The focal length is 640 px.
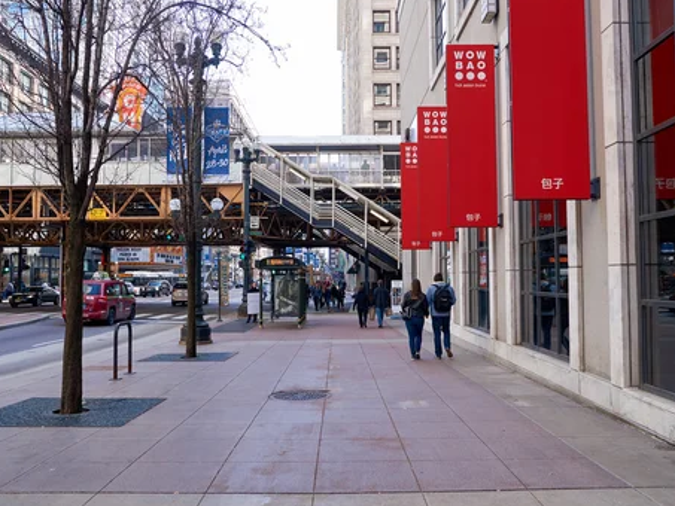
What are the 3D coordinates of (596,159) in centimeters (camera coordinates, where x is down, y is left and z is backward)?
(-122, -339, -831)

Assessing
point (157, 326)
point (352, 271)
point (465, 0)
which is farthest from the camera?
point (352, 271)

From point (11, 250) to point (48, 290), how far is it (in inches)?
831

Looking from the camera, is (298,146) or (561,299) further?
(298,146)

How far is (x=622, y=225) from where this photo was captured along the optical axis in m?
7.43

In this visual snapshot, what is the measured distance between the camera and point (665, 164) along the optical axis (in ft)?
22.8

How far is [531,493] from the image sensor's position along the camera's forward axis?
197 inches

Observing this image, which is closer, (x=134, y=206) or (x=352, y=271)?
(x=134, y=206)

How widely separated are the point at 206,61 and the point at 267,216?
22.8m

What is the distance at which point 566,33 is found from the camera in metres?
8.41

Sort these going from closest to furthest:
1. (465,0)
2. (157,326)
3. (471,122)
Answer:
1. (471,122)
2. (465,0)
3. (157,326)

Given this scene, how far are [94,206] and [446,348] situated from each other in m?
27.8

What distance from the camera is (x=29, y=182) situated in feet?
113

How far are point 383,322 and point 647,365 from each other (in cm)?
1945

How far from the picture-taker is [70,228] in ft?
26.7

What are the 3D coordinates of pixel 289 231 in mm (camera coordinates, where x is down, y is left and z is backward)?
(-1327, 2919, -39228)

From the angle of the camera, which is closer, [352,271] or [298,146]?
[298,146]

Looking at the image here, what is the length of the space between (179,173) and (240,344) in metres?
4.99

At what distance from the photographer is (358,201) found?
33.7 metres

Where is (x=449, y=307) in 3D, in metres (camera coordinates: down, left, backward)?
(1.11, -2.29, -13.08)

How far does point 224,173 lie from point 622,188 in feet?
38.9

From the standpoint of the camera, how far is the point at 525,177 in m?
8.31

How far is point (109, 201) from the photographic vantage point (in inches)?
1430
